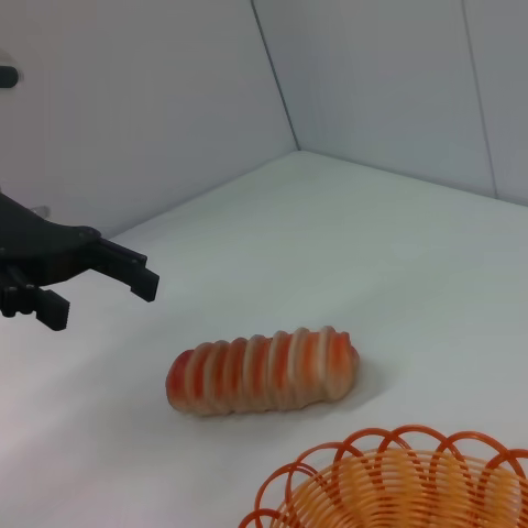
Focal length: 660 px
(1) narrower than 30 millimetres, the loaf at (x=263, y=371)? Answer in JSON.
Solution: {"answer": false}
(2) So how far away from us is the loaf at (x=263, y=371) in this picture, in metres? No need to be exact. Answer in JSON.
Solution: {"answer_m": 0.46}
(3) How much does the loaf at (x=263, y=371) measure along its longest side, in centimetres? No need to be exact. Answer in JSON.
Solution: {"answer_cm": 14}
